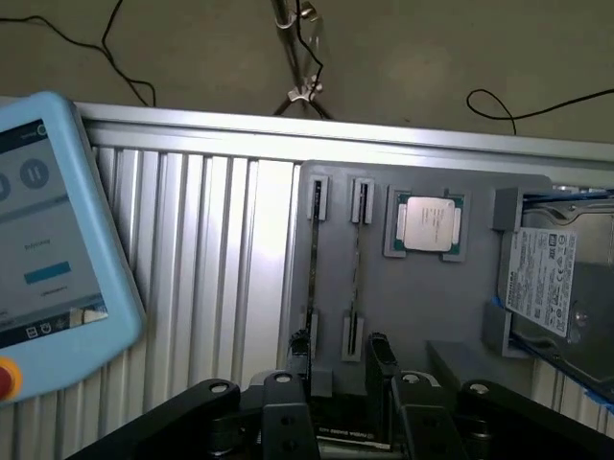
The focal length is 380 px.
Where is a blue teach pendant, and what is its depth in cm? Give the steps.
Pixel: (48, 240)
Opposite edges: (72, 103), (72, 383)
Apparent span = 383 - 103 = 280 px
Actual span ≈ 22.1 cm
Distance = focal length · actual span / apparent span = 380 · 22.1 / 280 = 30.0 cm
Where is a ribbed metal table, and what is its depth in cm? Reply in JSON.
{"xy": [211, 260], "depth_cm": 32.5}
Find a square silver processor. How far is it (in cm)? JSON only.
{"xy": [428, 225], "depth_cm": 29.7}
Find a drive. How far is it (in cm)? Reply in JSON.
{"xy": [541, 278], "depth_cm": 24.2}
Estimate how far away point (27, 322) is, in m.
0.299
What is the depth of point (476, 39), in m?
1.139
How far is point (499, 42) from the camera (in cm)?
113.8
